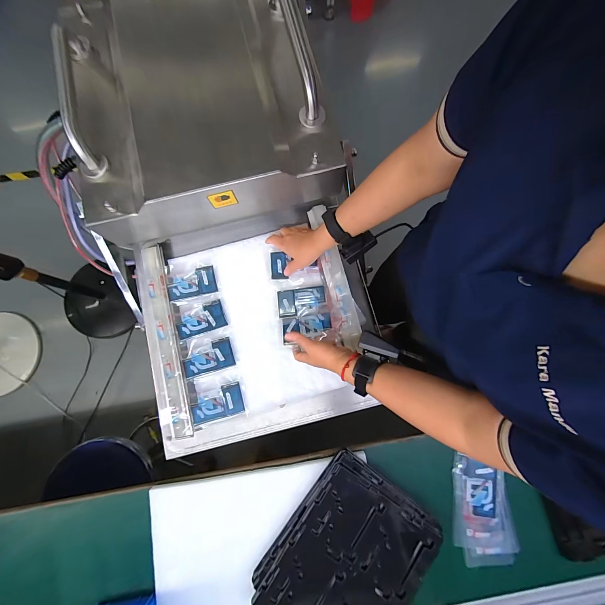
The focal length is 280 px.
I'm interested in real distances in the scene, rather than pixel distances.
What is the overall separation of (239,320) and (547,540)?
2.364 ft

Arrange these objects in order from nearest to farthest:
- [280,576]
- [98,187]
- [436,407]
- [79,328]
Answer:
[436,407] < [280,576] < [98,187] < [79,328]

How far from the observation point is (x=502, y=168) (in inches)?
9.02

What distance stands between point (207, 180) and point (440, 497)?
0.735 m

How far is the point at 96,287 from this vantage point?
129.1cm

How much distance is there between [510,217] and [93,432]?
61.78 inches

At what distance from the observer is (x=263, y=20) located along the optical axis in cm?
64.6

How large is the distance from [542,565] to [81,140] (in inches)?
44.96

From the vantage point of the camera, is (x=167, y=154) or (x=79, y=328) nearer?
(x=167, y=154)

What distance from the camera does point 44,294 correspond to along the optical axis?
143.4 centimetres

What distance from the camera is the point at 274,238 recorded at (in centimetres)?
60.0

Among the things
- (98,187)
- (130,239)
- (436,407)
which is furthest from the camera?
(130,239)

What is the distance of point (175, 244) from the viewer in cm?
66.5

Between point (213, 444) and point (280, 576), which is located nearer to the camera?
point (280, 576)

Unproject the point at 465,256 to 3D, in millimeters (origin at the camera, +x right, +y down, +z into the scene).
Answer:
(160, -45, 278)

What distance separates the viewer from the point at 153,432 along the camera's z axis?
3.697 ft

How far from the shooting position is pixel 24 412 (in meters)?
1.234

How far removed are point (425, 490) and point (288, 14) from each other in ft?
3.087

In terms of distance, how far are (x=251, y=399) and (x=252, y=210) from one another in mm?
400

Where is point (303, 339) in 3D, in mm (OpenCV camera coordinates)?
(1, 69, 523)

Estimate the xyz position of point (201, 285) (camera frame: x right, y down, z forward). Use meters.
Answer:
(-0.224, -0.037, 0.628)

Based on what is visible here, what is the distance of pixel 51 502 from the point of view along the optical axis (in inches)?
21.84
